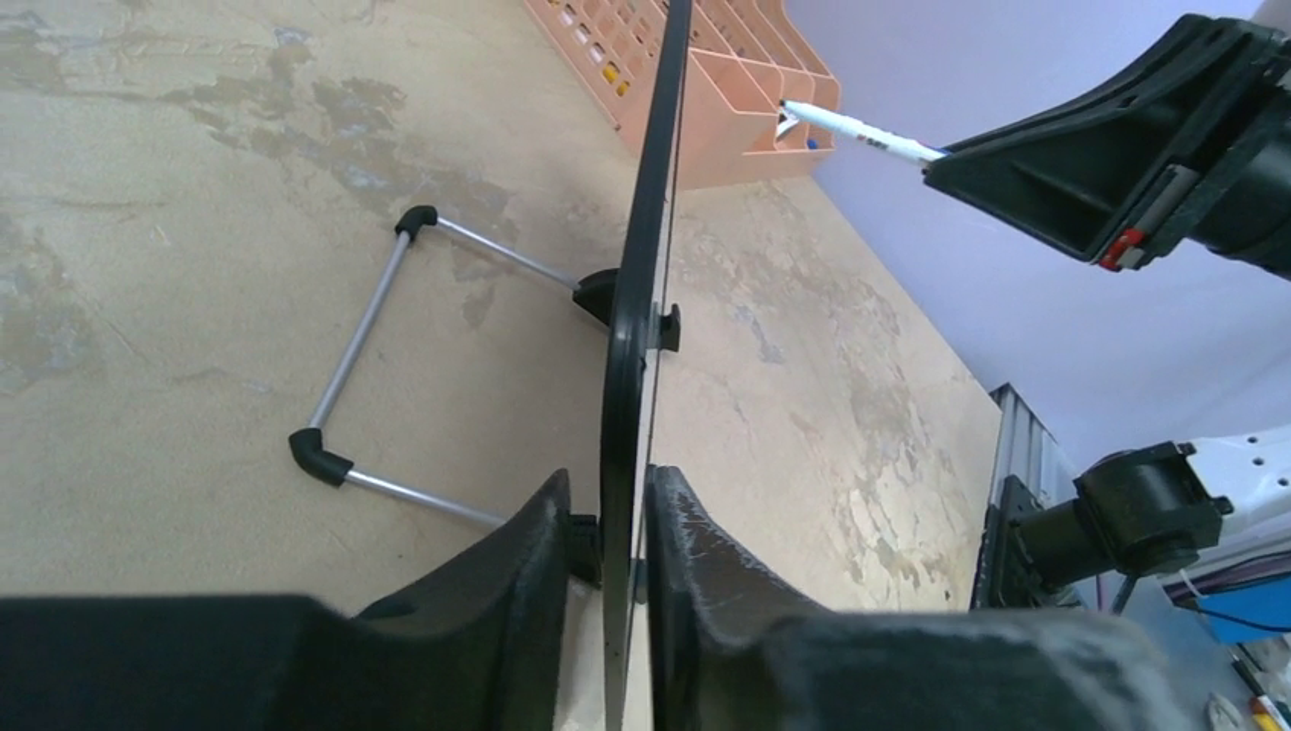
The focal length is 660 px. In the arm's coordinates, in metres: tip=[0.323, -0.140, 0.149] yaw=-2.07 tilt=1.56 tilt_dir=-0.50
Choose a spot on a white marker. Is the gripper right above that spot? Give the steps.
White marker: at (908, 148)
Spot straight below the gripper: (408, 652)
Offset right in the picture ≈ 0.124 m
Offset up in the picture ≈ 0.207 m
Picture right, in the arm's axes = (cos(yaw), sin(yaw)) = (cos(-2.07), sin(-2.07)) = (-0.479, -0.878)
Picture up, in the arm's axes = (-sin(yaw), cos(yaw)) = (0.878, -0.479)
Move = offset right × picture right + offset up × picture up = 0.124 × (-0.479, -0.878) + 0.207 × (0.878, -0.479) = (0.122, -0.208) m
Target = tip + move = (0.323, -0.140) + (0.122, -0.208) = (0.445, -0.348) m
Distance to move = √(0.122² + (-0.208)²) = 0.241 m
Lined up (within 0.02 m)? 0.241 ≥ 0.02, so no
